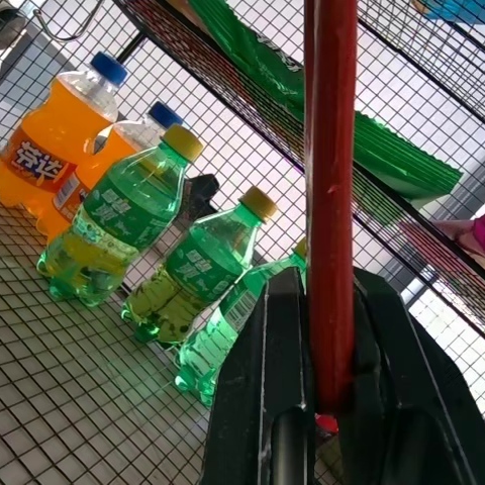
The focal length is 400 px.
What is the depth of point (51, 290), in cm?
29.6
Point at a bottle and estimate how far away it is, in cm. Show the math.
Pixel: (132, 204)
Endpoints: (58, 296), (190, 133)
Size in the image = sqrt((190 - 58)**2 + (296 - 133)**2) = 210 px
True size ~ 15.9 cm
Distance = focal length * true size / size in the image = 400 * 15.9 / 210 = 30.3 cm
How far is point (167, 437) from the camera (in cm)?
26.1
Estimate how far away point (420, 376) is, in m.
0.063
